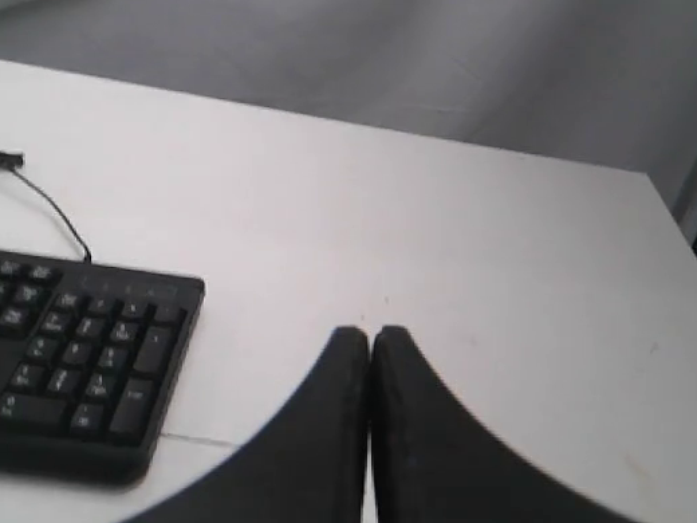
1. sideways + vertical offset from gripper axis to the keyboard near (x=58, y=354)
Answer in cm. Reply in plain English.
To line the gripper up with the keyboard near (x=58, y=354) in its own frame, it should move 17 cm left and 12 cm down.
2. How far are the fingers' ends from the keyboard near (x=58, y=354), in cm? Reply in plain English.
The keyboard is located 30 cm from the end effector's fingertips.
